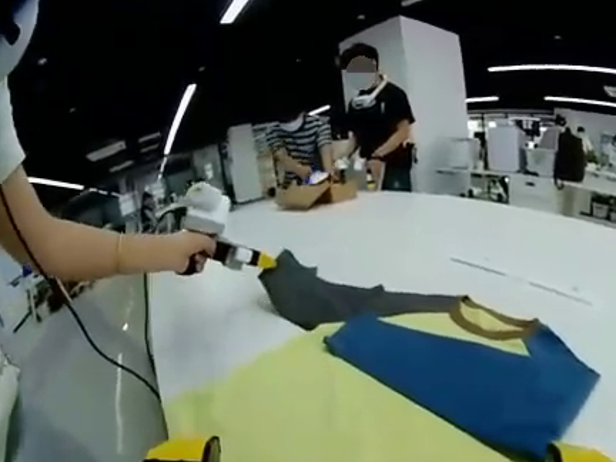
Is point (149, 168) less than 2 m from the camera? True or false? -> false
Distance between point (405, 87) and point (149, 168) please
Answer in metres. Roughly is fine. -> Straight line: 4.73 m.
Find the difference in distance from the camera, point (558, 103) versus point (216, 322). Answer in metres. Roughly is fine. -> Around 3.35 m deeper.
